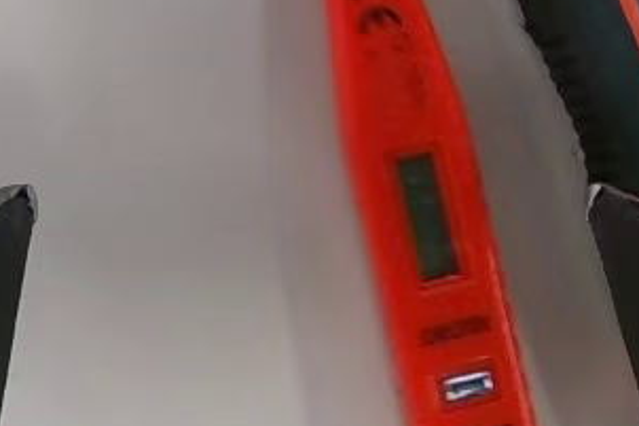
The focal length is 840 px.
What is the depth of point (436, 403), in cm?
11.0
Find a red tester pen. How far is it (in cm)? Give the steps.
Location: (413, 191)
Edge pixels: (339, 110), (455, 84)
Size in pixels = sqrt((455 - 339)^2 + (110 - 84)^2) = 119 px
True size: about 1.5 cm
Distance from the camera = focal length * true size / size in pixels = 840 * 1.5 / 119 = 10.6 cm
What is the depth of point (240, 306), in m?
0.119
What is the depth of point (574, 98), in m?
0.109
